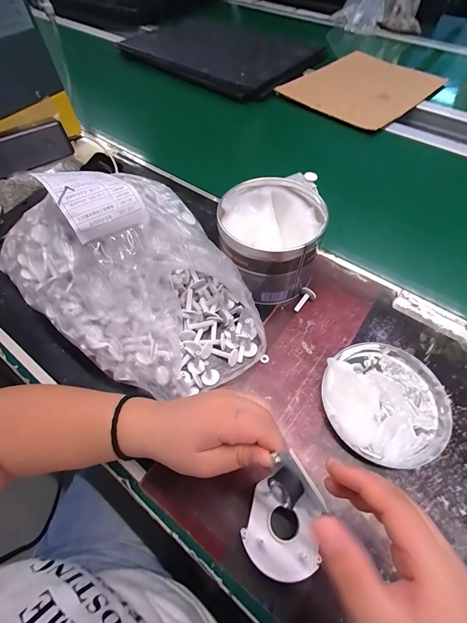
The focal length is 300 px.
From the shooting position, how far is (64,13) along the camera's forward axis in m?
1.080

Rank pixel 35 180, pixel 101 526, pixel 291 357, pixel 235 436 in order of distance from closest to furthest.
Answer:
pixel 235 436, pixel 291 357, pixel 101 526, pixel 35 180

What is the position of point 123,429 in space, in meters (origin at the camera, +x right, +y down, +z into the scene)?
(-0.092, 0.098, 0.247)

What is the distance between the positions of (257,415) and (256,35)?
1.619 m

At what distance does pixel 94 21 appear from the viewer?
1.107 metres

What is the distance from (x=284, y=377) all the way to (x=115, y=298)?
0.210m

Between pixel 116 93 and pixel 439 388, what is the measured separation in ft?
4.100

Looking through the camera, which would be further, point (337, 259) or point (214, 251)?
point (337, 259)

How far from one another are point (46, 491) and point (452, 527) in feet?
2.496

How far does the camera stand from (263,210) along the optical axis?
1.288 feet

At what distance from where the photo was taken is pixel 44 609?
21.0 centimetres

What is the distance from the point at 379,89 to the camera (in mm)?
745

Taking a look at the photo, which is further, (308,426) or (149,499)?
(308,426)

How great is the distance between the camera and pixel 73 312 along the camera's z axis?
12.35 inches

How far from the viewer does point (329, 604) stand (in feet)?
0.784

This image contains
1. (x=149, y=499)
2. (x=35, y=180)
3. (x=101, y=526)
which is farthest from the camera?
(x=35, y=180)

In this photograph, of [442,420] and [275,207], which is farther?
[275,207]

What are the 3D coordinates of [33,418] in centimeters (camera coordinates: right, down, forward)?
(-18.5, 9.9, 27.6)

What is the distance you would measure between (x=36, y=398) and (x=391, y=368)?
378mm

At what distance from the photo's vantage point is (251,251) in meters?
0.323

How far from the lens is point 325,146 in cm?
72.4

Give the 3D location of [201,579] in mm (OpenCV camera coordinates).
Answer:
(-50, 418, 464)

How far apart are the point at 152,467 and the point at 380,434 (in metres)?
0.232
